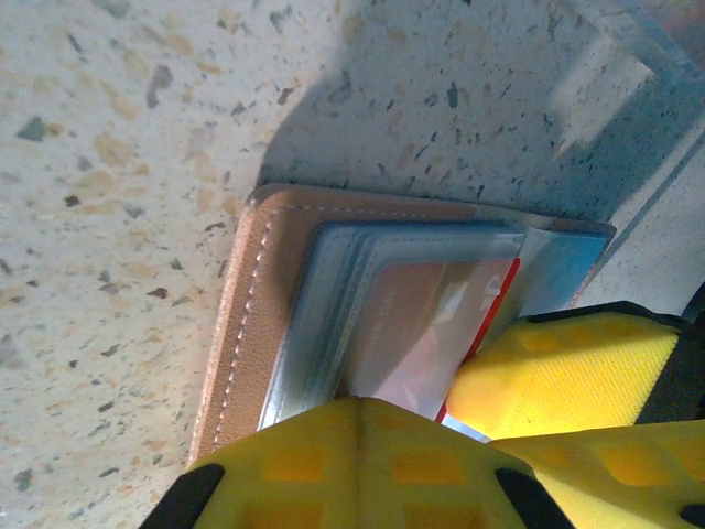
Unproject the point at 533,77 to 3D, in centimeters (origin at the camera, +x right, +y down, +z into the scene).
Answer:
(4.1, -4.2, 9.6)

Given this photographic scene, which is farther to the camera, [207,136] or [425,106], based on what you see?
[425,106]

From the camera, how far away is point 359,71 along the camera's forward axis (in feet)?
0.219

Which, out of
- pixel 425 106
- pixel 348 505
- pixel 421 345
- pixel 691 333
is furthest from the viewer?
pixel 691 333

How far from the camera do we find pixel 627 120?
14.0cm

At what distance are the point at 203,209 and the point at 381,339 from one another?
0.147 feet

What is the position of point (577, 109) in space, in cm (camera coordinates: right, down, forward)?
(6.1, -4.2, 11.6)

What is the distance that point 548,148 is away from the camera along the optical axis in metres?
0.116

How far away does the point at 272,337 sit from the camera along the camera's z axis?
7.5 cm

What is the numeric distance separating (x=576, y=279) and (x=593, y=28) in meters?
0.090

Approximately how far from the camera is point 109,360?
0.210 feet

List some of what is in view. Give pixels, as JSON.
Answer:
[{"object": "clear pocket", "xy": [419, 320]}]

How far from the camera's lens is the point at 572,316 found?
0.443 feet

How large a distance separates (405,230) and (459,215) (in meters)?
0.024

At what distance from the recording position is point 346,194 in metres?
0.073

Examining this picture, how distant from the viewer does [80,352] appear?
6.1 cm

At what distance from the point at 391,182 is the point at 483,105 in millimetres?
27

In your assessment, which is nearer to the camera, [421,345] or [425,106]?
[425,106]
